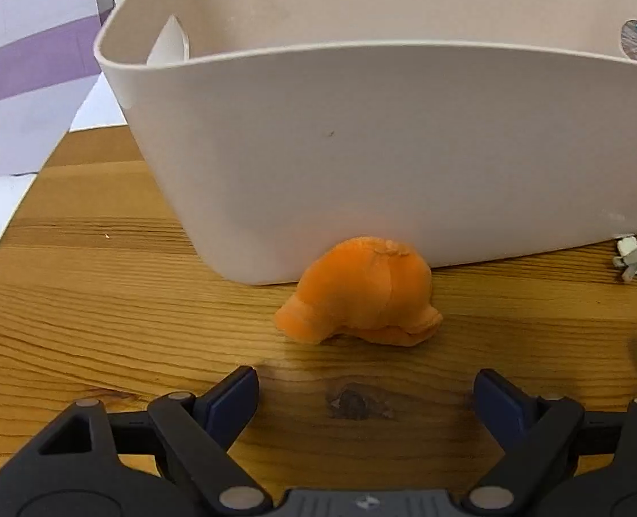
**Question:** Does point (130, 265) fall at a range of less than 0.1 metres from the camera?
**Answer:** No

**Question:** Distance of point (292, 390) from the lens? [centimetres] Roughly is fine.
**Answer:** 16 centimetres

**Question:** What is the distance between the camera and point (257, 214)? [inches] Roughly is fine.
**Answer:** 5 inches

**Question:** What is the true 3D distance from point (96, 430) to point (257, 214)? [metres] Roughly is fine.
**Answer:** 0.08 metres

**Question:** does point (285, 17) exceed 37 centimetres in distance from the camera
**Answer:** No

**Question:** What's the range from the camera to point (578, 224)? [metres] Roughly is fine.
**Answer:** 0.16 metres

